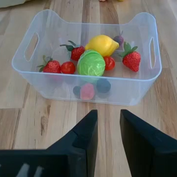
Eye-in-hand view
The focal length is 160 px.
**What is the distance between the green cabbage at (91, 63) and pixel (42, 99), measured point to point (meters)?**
0.105 m

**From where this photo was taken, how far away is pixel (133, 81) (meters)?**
0.199 m

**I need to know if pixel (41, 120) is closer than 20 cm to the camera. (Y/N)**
N

